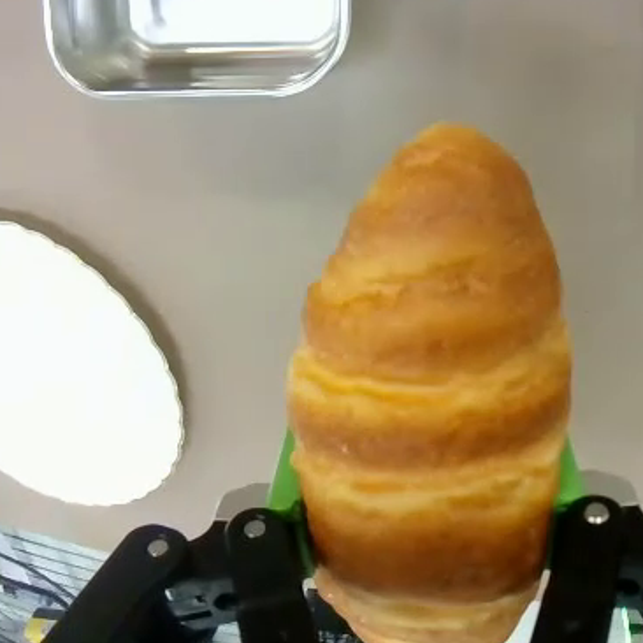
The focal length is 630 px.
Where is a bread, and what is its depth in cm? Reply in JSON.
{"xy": [431, 362], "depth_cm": 10.0}
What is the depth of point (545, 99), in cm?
27.6
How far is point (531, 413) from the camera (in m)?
0.103
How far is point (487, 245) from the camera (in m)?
0.101
